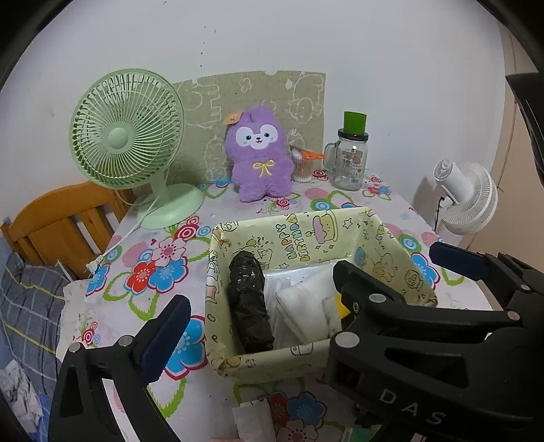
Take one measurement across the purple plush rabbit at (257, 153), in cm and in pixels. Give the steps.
Actual span: about 12.0 cm
Opposite edges: (232, 160), (286, 147)
Span in the image = sqrt((286 - 232)^2 + (160 - 147)^2) = 56 px
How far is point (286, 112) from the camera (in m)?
0.460
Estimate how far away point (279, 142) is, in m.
0.423
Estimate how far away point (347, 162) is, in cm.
43.1
